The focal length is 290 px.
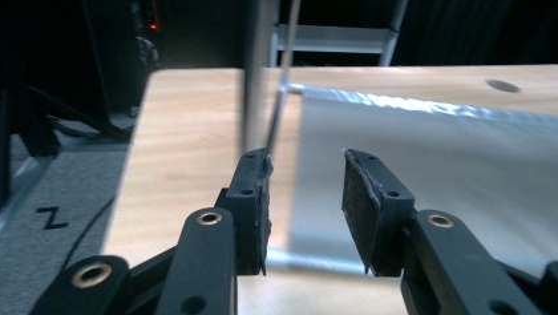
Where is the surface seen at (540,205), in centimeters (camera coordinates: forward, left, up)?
(25.6, -23.4, -4.3)

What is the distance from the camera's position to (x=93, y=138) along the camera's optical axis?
1.29m

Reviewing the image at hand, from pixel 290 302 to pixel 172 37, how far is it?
173.7 cm

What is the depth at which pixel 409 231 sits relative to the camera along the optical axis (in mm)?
74

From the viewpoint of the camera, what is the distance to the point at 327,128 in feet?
1.08

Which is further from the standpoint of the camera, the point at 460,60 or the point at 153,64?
the point at 460,60

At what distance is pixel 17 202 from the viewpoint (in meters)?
0.98

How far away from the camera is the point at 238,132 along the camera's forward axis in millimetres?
310

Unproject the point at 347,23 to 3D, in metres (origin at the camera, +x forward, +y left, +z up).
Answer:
(1.789, -0.426, 0.836)

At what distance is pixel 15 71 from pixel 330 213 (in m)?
1.23

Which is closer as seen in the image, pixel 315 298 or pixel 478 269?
pixel 478 269

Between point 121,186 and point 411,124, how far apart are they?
0.32 m

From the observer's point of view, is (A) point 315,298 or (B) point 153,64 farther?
(B) point 153,64

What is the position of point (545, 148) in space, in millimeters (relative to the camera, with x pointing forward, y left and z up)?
(333, -310, 11)

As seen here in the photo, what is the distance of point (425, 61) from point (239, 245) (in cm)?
252.6

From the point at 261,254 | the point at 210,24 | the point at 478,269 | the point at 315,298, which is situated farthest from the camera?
the point at 210,24

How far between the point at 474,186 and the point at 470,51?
2388 millimetres

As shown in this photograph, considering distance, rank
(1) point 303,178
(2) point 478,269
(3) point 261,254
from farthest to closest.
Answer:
(1) point 303,178, (3) point 261,254, (2) point 478,269

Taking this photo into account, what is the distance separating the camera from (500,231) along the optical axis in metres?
0.23

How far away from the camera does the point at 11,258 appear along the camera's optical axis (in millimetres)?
835

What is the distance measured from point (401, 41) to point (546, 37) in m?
0.99

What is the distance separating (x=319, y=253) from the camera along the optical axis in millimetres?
201

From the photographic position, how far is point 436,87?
0.45 meters
